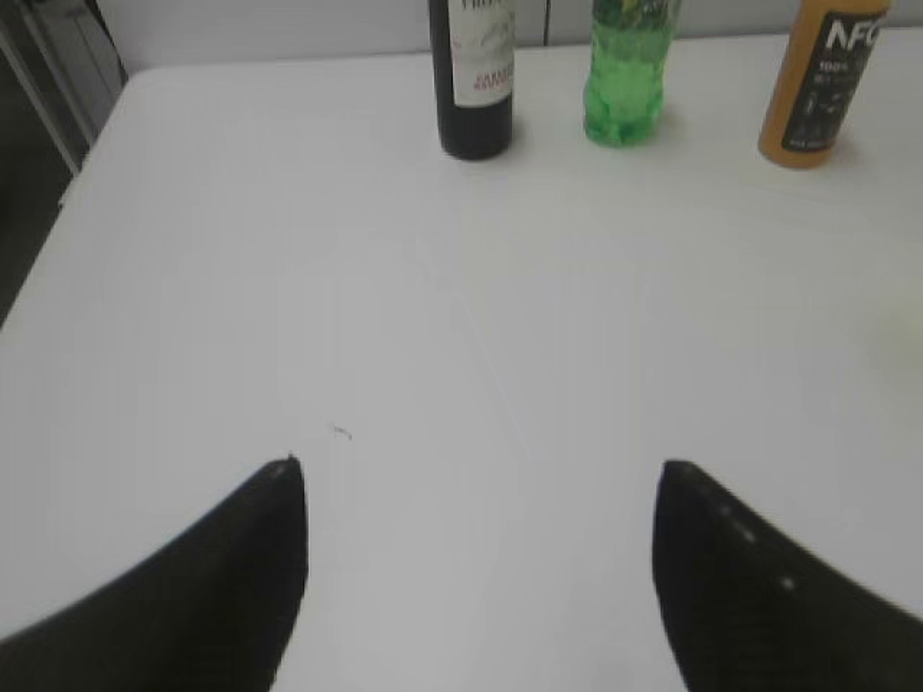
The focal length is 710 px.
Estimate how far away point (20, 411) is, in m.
0.402
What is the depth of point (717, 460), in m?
0.366
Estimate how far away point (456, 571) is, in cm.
33.4
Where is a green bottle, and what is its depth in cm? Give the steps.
Pixel: (632, 29)
Opposite edges: (591, 67), (662, 74)
Span in the image = sqrt((662 - 591)^2 + (74 - 67)^2) = 71 px
Actual span ≈ 5.0 cm
Depth = focal length * actual span / span in the image = 710 * 5.0 / 71 = 50.0 cm
